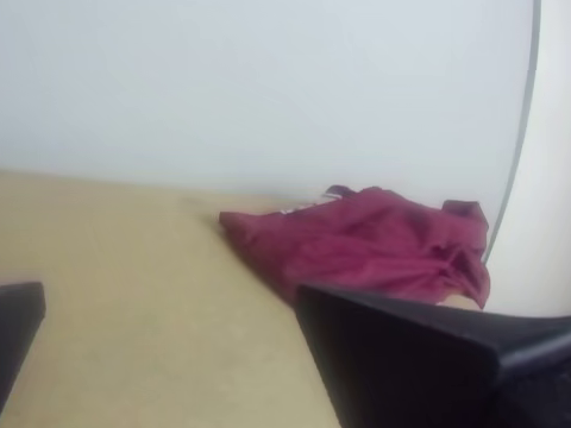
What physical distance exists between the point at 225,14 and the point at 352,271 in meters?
0.439

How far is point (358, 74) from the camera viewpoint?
63.9 centimetres

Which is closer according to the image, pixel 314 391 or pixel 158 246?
pixel 314 391

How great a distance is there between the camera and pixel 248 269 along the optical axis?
39.3 centimetres

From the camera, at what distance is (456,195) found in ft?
2.461

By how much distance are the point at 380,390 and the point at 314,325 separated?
30 mm

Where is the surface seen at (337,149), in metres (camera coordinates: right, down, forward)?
(0.090, -0.107, 0.685)

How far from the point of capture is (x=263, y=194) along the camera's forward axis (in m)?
0.701

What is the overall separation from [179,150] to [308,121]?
22.0 centimetres

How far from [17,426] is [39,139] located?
0.577 meters

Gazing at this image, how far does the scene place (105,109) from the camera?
0.607 metres

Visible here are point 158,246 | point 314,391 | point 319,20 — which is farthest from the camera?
point 319,20

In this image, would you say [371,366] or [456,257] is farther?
[456,257]

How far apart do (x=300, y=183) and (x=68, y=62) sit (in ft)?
1.450

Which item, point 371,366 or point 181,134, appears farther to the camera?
point 181,134

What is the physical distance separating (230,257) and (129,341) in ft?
0.521

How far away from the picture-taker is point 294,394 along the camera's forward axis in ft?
0.844

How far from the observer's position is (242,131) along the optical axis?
0.653 m

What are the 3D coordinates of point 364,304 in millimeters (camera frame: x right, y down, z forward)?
(17, 18, 81)

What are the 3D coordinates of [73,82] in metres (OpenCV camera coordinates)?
(-0.340, -0.218, 0.579)

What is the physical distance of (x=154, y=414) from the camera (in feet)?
0.711

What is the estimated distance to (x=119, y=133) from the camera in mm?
626

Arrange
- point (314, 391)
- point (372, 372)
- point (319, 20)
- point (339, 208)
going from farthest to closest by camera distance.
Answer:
point (319, 20) → point (339, 208) → point (314, 391) → point (372, 372)
